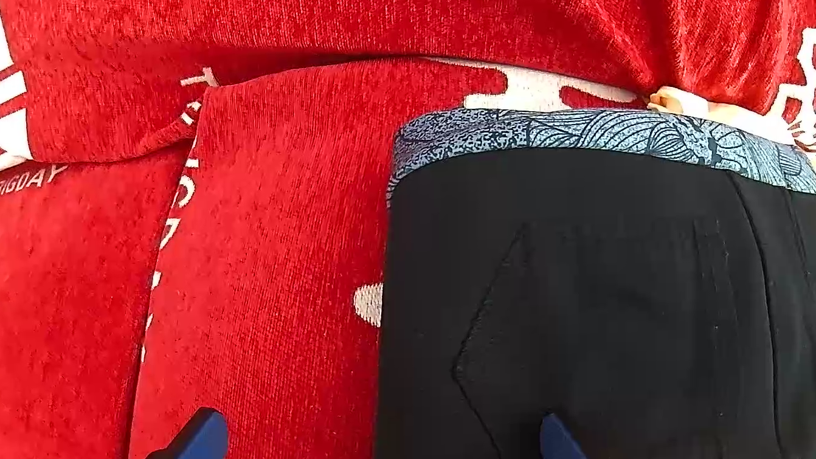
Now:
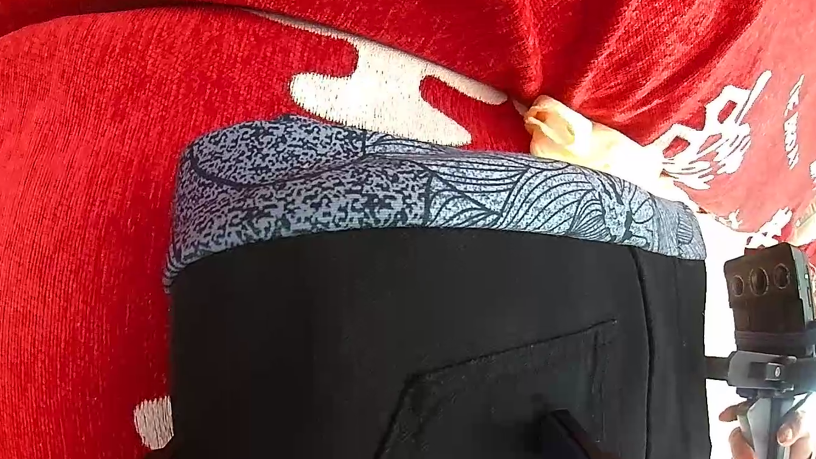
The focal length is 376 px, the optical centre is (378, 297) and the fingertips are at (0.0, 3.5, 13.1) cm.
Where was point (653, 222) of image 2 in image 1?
[744, 150]
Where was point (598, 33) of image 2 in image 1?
[665, 16]
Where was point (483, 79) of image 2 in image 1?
[607, 82]
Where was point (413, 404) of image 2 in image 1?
[524, 241]
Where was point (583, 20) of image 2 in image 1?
[648, 9]
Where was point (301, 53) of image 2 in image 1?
[466, 81]
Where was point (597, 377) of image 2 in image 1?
[708, 260]
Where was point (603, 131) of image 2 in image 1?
[722, 108]
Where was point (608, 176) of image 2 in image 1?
[694, 115]
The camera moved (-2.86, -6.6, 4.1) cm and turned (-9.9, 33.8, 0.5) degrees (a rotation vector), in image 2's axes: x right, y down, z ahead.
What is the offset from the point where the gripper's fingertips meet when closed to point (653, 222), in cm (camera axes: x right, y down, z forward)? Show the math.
Match in image 1: (744, 150)
Lens distortion: too large to triangulate
Depth by eye ≈ 13.9 cm
Right of the camera ≈ 12.9 cm
Down from the camera ≈ -3.5 cm
From the fingertips = (right, down, depth) - fingertips = (12.9, -3.5, 13.9) - (0.0, 3.5, 13.1) = (12.9, -7.0, 0.8) cm
Would closing now pinch that exact spot? no
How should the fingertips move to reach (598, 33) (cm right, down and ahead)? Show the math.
Match in image 1: (665, 16)
Lens distortion: too large to triangulate
Depth by eye ≈ 13.2 cm
Right of the camera ≈ 11.3 cm
Down from the camera ≈ -13.7 cm
From the fingertips = (right, down, depth) - fingertips = (11.3, -13.7, 13.2) - (0.0, 3.5, 13.1) = (11.3, -17.2, 0.1) cm
Would closing now pinch that exact spot? no
